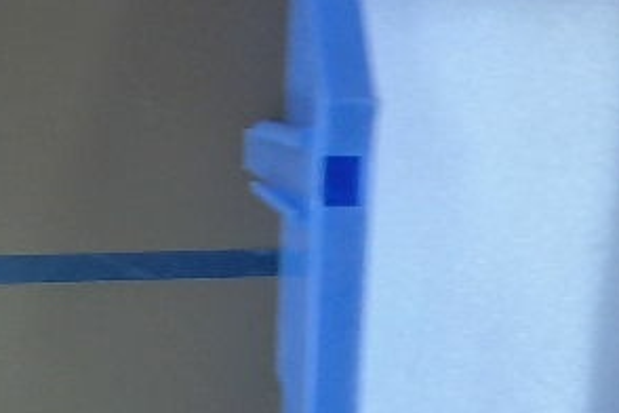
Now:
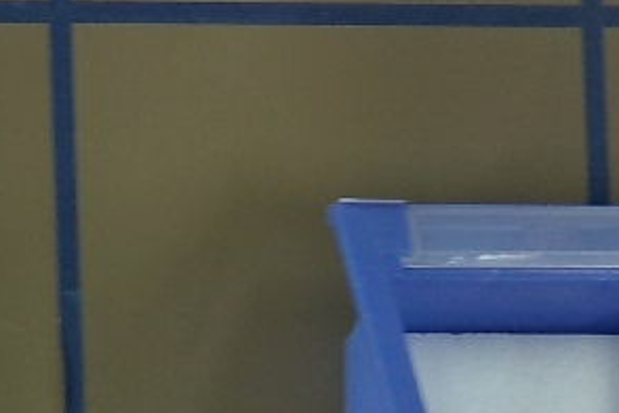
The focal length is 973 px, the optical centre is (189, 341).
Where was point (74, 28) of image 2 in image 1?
out of view
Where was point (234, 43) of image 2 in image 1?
out of view
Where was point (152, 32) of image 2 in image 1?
out of view
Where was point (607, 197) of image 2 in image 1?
out of view
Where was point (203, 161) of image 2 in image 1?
out of view
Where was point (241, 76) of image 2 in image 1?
out of view
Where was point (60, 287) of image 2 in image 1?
out of view
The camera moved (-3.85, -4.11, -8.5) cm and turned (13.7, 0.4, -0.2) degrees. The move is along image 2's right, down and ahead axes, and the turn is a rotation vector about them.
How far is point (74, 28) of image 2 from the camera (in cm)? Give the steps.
Same point in image 1: out of view, so can't triangulate
Estimated depth: about 41.9 cm
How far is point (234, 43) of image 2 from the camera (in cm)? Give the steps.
Same point in image 1: out of view, so can't triangulate
Estimated depth: about 42.3 cm
